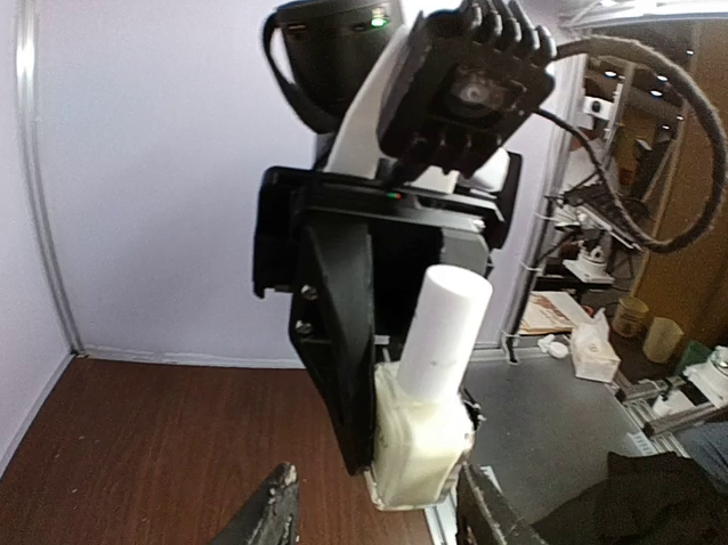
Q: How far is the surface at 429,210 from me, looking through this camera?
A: 13.8 centimeters
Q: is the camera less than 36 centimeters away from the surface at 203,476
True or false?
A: false
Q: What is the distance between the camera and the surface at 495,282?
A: 78.9 centimeters
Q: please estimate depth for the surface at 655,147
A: 229.6 centimeters
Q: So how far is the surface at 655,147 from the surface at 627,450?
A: 281.2 centimeters
